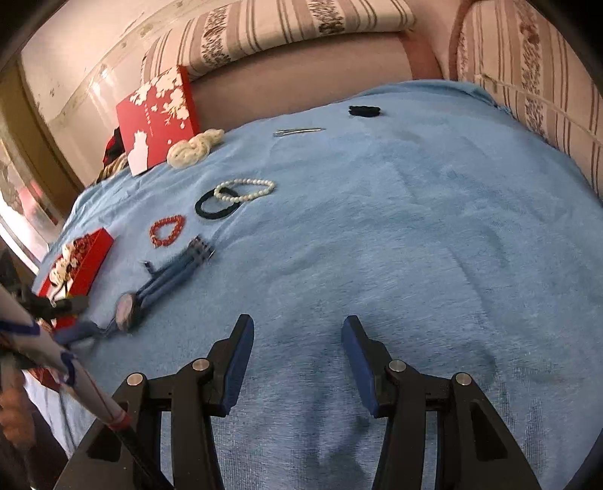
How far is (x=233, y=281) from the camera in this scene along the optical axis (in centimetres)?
17.1

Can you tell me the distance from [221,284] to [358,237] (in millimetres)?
110

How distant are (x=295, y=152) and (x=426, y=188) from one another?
0.580 feet

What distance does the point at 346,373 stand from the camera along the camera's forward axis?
108mm

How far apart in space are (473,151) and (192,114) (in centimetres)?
54.9

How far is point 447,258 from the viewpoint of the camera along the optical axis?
12.9 cm

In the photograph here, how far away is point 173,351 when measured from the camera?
14.4cm

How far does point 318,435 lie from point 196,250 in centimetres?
17.4

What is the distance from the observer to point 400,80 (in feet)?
1.27

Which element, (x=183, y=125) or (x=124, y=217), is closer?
(x=124, y=217)

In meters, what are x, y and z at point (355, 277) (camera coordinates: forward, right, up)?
(0.144, 0.037, -0.011)

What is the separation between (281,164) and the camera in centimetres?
26.6

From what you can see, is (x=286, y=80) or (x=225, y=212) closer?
(x=225, y=212)

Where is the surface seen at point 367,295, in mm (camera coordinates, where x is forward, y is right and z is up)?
(134, 42, -21)

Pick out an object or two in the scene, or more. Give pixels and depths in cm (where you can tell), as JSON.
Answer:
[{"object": "metal clip", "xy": [298, 131], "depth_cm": 32.5}, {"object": "black hair tie", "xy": [215, 207]}, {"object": "red bead bracelet", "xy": [168, 230]}, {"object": "red box lid", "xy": [158, 113], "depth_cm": 40.0}, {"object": "pearl bracelet", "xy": [245, 189]}]

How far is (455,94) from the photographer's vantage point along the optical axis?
1.005ft

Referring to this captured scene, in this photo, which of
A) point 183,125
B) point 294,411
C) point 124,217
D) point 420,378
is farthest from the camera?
point 183,125

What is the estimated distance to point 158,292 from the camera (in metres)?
0.18
